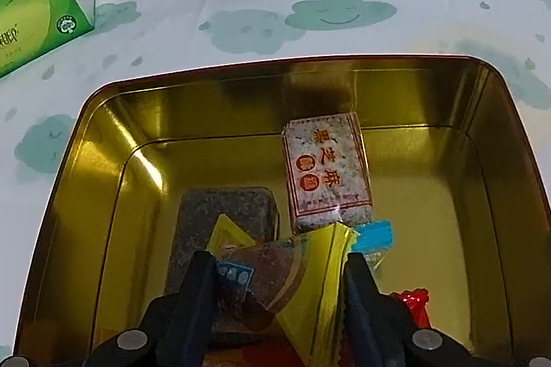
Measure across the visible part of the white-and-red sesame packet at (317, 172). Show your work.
Physical span ≈ 3.1 cm
Edges: (288, 177), (366, 166)
Span in pixels = √((366 − 288)² + (177 − 166)²) = 79 px
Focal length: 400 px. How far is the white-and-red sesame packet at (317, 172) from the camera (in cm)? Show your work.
Distance = focal length × physical span ÷ span in pixels = 400 × 3.1 ÷ 79 = 15.7 cm
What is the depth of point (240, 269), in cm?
11.1
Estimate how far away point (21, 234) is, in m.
0.188
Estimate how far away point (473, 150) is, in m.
0.170
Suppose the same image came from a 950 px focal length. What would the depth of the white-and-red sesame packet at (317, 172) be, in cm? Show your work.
Distance = focal length × physical span ÷ span in pixels = 950 × 3.1 ÷ 79 = 37.3 cm
